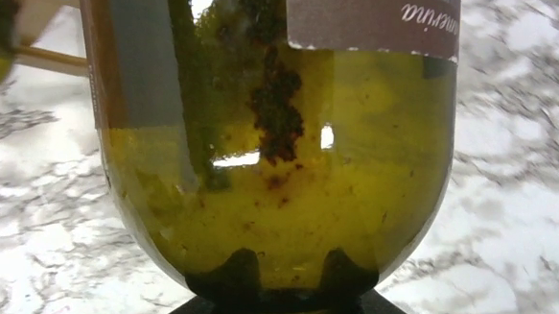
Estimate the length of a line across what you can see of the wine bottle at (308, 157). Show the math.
True size ≈ 8.0 cm
Opposite edges: (103, 157), (452, 157)
Size in pixels = 452 - 103 = 349 px
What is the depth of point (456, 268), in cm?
40.5
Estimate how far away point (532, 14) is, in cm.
42.8
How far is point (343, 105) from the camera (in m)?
0.078
